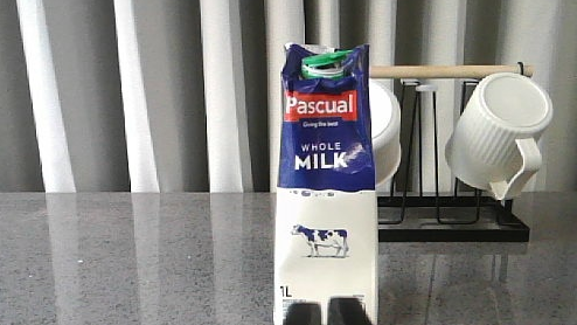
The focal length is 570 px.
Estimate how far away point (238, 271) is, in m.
0.53
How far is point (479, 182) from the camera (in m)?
0.59
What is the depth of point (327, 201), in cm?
37.3
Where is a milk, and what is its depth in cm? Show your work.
Location: (325, 191)
Edges: (277, 185), (375, 185)
Apparent span = 375 - 277 = 98 px
Actual span ~ 6.5 cm
Distance = focal length * actual span / apparent span = 570 * 6.5 / 98 = 37.8 cm
